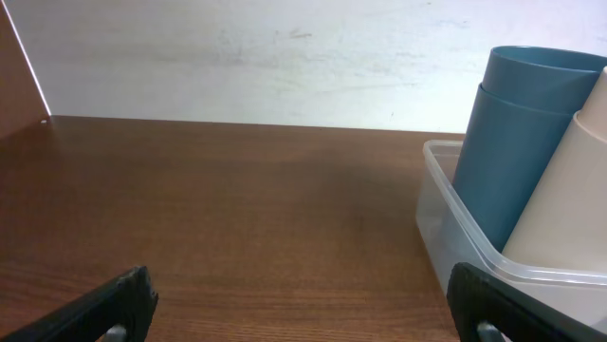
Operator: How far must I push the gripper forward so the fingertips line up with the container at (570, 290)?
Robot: Estimated 0.078 m.
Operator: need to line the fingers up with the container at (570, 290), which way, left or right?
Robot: It's right for the container at (570, 290).
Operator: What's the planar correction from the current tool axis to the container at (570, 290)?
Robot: It's 0.178 m right and 0.088 m down.
